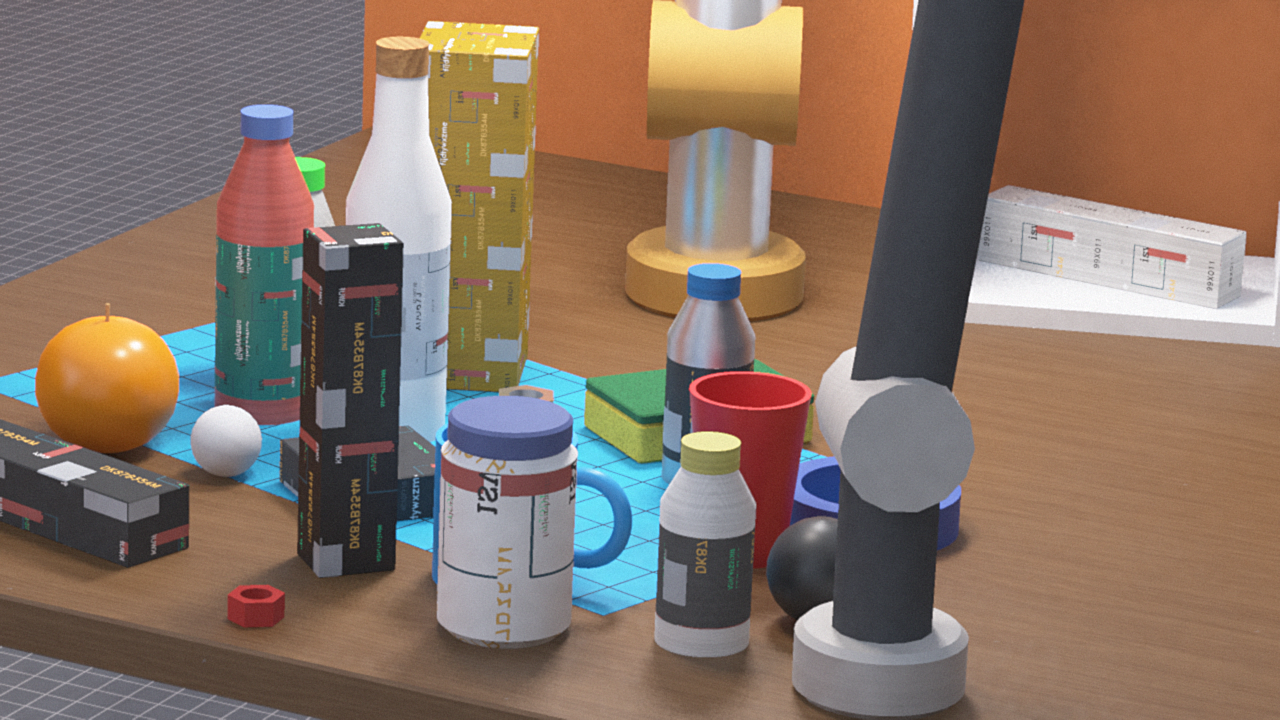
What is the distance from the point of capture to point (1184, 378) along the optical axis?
2802 millimetres

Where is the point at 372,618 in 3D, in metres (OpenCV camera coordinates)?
(-0.138, 0.134, 2.352)

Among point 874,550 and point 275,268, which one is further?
point 275,268

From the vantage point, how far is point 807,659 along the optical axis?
2.255 meters

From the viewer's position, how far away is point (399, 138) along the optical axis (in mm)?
2575

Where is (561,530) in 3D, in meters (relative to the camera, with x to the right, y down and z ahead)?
(-0.040, 0.087, 2.308)

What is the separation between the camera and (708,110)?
2.846m

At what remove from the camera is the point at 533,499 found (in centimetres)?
229.0

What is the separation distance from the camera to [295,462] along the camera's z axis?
252.2 centimetres

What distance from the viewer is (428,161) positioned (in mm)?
2584

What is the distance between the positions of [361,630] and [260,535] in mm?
151

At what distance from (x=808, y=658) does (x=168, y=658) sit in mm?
332

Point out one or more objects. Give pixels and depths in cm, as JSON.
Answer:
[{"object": "ball", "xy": [226, 441], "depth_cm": 253.0}, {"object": "jar", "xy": [507, 522], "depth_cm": 229.1}]

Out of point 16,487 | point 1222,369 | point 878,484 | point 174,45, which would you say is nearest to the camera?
point 878,484

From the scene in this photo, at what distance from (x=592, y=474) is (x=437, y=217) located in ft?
0.886

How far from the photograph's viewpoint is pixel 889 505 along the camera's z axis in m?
2.215

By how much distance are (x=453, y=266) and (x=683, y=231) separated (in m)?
0.236
